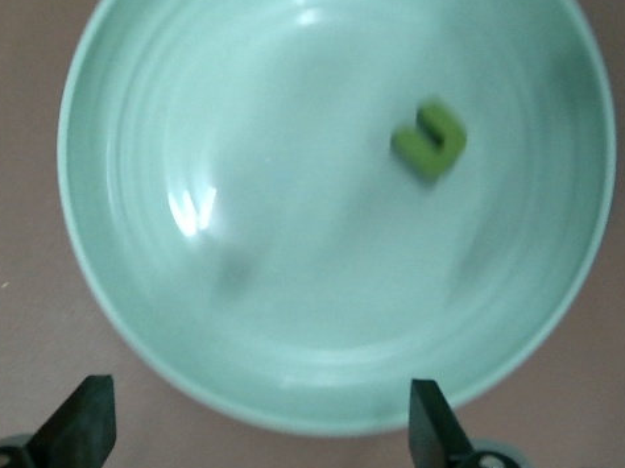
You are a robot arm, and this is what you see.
Measured sideways from the fingers, the position of the green plate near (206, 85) is 24 mm left.
Looking down the gripper's axis, the fingertips are behind the green plate by 43 mm.
In the eye-in-hand camera, the up/down gap between the gripper's aim and the green plate is 101 mm up.
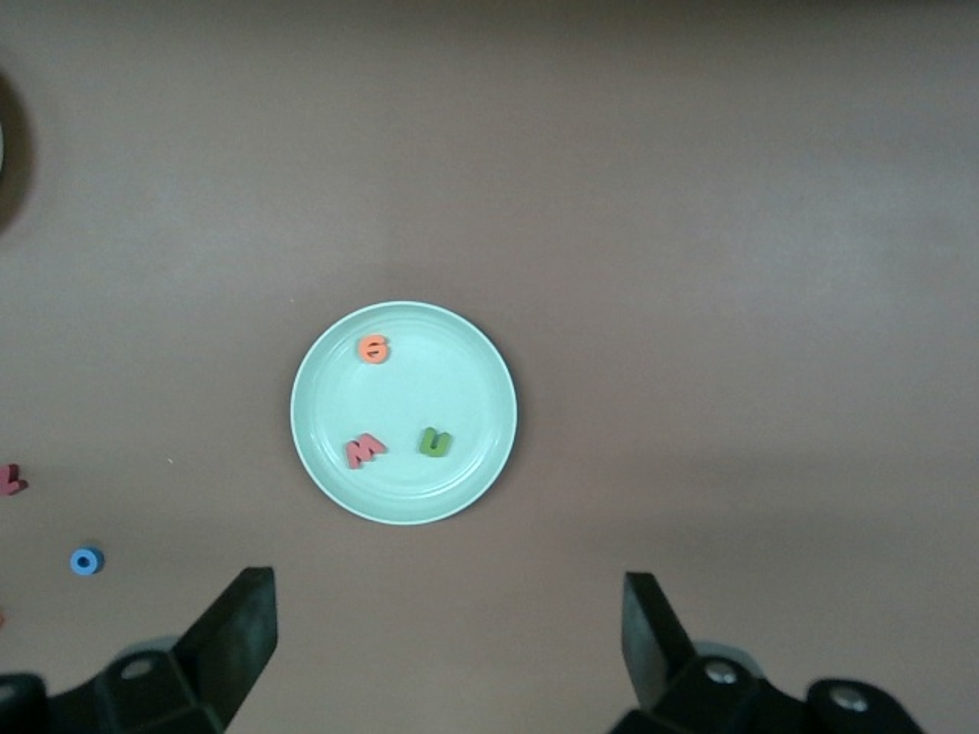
Looking down the gripper's axis, the fingertips are behind the green plate near (458, 367) by 373 mm.
In the eye-in-hand camera, the up/down gap between the gripper's aim and the green plate near (458, 367) is 18 mm up.
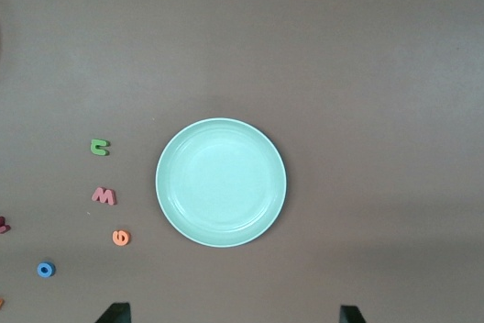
Looking down the gripper's axis, the fingertips are behind the green plate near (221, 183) by 397 mm.
In the eye-in-hand camera, the up/down gap between the gripper's aim and the green plate is 16 mm up.
